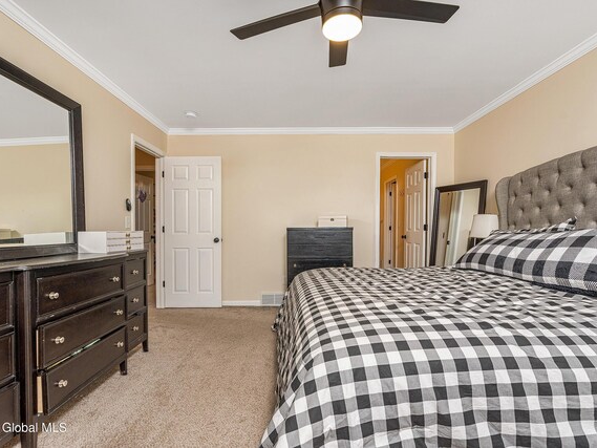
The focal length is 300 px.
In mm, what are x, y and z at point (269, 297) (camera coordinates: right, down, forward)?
(-393, 976, 4004)

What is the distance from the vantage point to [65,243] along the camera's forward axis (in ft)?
6.83

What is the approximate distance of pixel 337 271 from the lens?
2353mm

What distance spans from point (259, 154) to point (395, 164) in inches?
114

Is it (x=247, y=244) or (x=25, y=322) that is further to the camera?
(x=247, y=244)

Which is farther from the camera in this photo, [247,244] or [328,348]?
[247,244]

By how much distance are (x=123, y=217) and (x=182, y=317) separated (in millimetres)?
1312

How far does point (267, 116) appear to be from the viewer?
358cm

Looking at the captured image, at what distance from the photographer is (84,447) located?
4.74 feet

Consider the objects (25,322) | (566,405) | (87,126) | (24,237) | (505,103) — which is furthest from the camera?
(505,103)

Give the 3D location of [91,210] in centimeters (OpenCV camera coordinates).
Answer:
(-172, -11, 249)

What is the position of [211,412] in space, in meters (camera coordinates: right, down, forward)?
(-0.49, 1.07, 1.70)

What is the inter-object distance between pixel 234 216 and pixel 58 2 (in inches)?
104

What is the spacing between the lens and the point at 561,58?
7.60ft

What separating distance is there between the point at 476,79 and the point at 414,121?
1.08 meters

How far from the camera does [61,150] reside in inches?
83.4

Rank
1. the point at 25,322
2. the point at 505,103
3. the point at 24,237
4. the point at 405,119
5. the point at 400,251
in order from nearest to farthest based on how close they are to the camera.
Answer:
the point at 25,322
the point at 24,237
the point at 505,103
the point at 405,119
the point at 400,251

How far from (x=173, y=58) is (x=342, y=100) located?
1631 mm

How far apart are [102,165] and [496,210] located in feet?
12.8

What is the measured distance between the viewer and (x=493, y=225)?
2824 mm

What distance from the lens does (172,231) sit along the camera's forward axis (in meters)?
3.90

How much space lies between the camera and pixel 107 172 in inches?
106

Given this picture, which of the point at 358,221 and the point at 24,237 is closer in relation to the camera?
the point at 24,237
